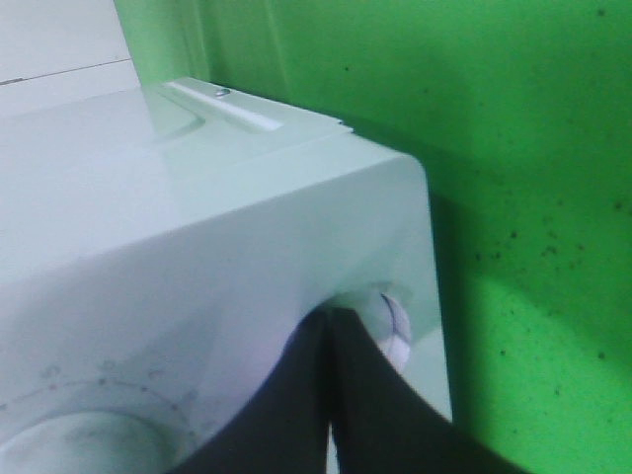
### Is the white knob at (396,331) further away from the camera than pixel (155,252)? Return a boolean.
True

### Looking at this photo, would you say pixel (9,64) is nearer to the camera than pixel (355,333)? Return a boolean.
False

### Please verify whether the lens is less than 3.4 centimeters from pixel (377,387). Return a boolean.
False

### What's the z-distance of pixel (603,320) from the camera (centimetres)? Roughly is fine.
Roughly 10 centimeters.

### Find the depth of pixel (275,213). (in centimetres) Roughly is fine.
Depth: 10 centimeters.

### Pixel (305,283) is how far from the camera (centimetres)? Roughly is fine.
Roughly 11 centimeters from the viewpoint.

